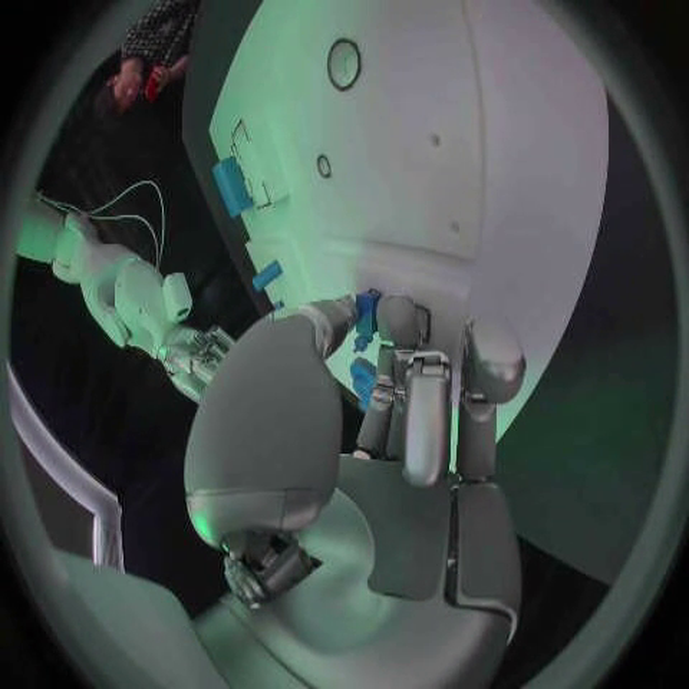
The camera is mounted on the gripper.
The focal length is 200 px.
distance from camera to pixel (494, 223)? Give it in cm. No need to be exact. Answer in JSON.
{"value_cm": 6}
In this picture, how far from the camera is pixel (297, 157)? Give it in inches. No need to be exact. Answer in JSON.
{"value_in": 5}
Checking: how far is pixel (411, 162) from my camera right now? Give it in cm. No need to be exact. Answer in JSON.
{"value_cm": 7}
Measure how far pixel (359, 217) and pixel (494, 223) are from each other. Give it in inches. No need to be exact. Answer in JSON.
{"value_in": 3}
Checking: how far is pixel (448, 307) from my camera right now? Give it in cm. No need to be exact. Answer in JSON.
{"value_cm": 10}
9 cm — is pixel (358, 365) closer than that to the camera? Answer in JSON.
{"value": false}
